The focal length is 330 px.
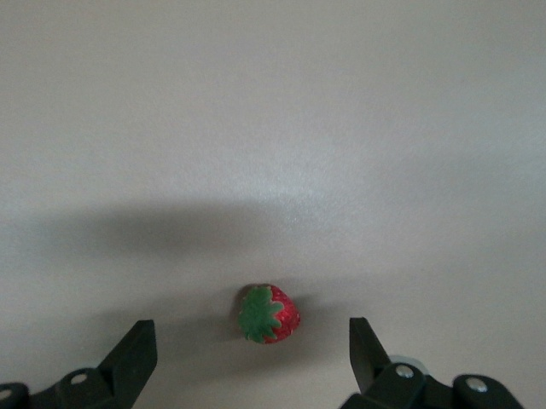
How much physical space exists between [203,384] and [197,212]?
4.03 inches

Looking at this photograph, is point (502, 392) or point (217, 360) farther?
point (217, 360)

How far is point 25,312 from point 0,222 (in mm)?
52

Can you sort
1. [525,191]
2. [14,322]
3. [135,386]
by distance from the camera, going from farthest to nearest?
[525,191], [14,322], [135,386]

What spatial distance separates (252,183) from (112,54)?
112 mm

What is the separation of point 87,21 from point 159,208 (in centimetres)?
11.8

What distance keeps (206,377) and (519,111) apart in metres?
0.267

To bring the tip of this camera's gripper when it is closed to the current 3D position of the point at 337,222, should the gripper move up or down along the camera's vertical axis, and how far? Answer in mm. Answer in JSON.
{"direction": "up", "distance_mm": 49}

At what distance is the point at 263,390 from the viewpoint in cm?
19.8

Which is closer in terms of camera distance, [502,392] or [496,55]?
[502,392]

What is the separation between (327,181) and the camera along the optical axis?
0.206 meters

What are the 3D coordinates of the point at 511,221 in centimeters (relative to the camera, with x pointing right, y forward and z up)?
(15.8, 21.9, -1.0)

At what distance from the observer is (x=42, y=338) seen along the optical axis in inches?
7.24

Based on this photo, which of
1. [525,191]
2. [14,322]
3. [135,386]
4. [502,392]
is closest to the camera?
[502,392]

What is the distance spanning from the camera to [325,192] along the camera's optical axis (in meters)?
0.206

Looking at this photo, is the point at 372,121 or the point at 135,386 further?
the point at 372,121

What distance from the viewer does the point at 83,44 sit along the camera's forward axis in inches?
7.55

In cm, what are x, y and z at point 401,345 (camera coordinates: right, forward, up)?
(8.0, 20.8, -8.9)

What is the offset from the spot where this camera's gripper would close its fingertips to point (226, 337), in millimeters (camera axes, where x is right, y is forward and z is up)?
(-18, 33, -19)

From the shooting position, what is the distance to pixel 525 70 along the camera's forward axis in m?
0.224

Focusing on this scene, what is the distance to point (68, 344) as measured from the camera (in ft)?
0.609

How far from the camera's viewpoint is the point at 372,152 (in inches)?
8.27

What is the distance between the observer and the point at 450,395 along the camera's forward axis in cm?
9.9

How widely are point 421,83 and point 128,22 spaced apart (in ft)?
0.613

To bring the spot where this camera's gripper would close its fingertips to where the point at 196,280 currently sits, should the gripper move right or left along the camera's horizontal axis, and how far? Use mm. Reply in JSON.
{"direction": "left", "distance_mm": 36}

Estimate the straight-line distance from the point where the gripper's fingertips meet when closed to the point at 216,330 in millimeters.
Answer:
43

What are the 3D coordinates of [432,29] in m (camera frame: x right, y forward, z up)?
(0.104, 0.217, 0.118)
